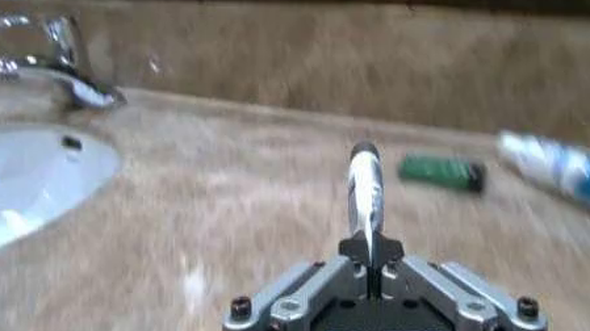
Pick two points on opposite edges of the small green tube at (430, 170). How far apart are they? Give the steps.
True size ~ 9.6 cm
Edge pixels: (400, 165), (484, 179)
Size in pixels = sqrt((484 - 400)**2 + (179 - 165)**2) = 85 px
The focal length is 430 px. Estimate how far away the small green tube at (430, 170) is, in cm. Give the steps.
Distance from the camera = focal length * true size / size in pixels = 430 * 9.6 / 85 = 48.6 cm
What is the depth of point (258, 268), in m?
0.381
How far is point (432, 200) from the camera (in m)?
0.463
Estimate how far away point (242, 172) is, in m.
0.530
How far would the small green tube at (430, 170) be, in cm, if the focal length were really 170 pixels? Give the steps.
Distance from the camera = focal length * true size / size in pixels = 170 * 9.6 / 85 = 19.2 cm
